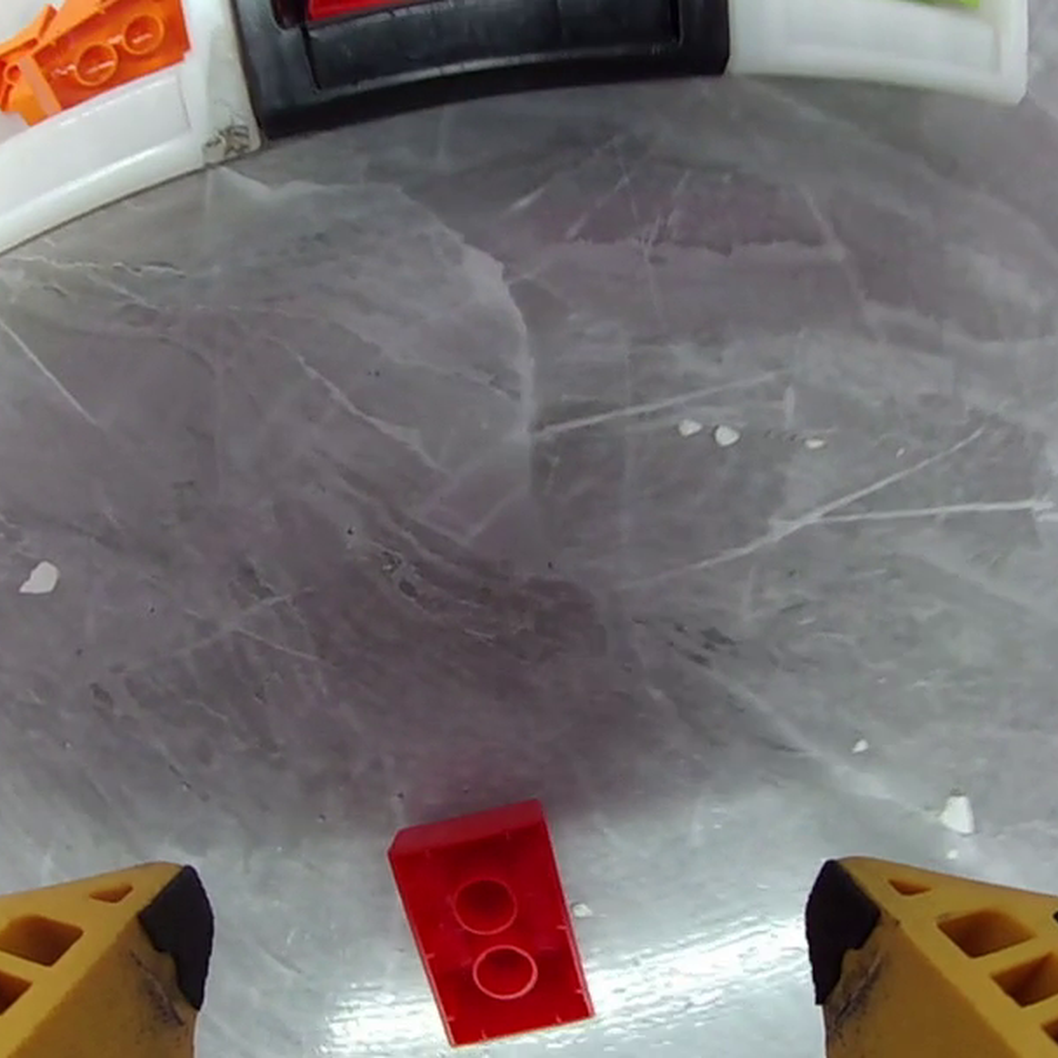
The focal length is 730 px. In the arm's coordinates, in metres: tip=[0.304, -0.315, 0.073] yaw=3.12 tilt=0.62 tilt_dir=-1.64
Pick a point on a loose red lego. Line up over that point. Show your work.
Loose red lego: at (491, 924)
Spot straight below the gripper: (514, 833)
Error right in the image ≈ -0.005 m
Error up in the image ≈ -0.021 m
Image right, in the arm's axes = (cos(yaw), sin(yaw)) = (cos(3.12), sin(3.12)) = (-1.000, 0.022)
Image up, in the arm's axes = (-sin(yaw), cos(yaw)) = (-0.022, -1.000)
Move = error right × image right + error up × image up = -0.005 × (-1.000, 0.022) + (-0.021) × (-0.022, -1.000) = (0.005, 0.021) m
New position = tip + move = (0.304, -0.315) + (0.005, 0.021) = (0.309, -0.294) m
Distance to move = √(0.005² + 0.021²) = 0.022 m
Lined up to begin with (within 0.02 m)? 0.022 ≥ 0.02, so no
